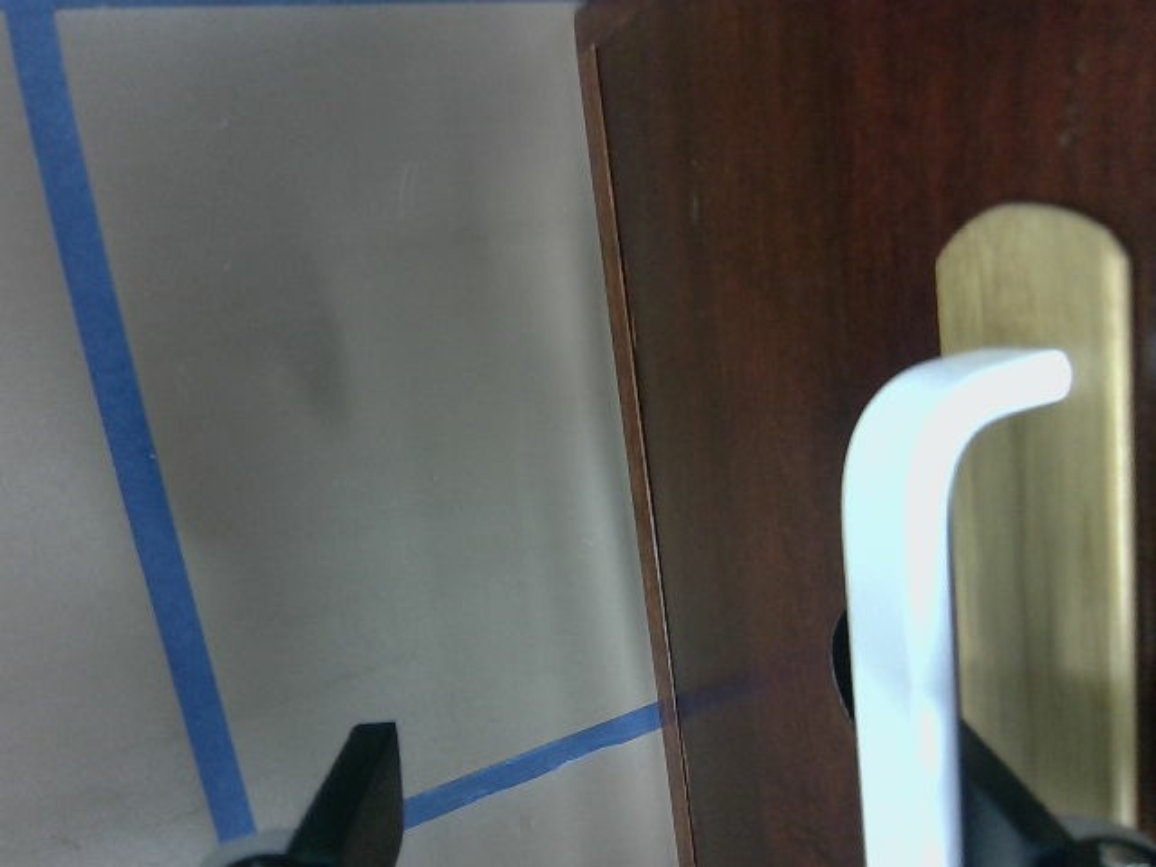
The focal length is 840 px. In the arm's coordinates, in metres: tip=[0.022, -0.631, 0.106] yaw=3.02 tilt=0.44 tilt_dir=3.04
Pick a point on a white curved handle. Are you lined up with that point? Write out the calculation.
White curved handle: pixel (916, 428)
Where the gripper would land: (472, 589)
Gap right in the picture ≈ 0.016 m
Gap up in the picture ≈ 0.062 m
Picture right, in the arm's axes = (cos(yaw), sin(yaw)) = (cos(3.02), sin(3.02)) = (-0.993, 0.121)
Picture up, in the arm's axes = (-sin(yaw), cos(yaw)) = (-0.121, -0.993)
Move = gap right × picture right + gap up × picture up = 0.016 × (-0.993, 0.121) + 0.062 × (-0.121, -0.993) = (-0.023, -0.060) m
Goal = tip + move = (0.022, -0.631) + (-0.023, -0.060) = (-0.001, -0.691) m
Distance to move = √((-0.023)² + (-0.060)²) = 0.064 m
Lined up (within 0.02 m)? 0.064 ≥ 0.02, so no
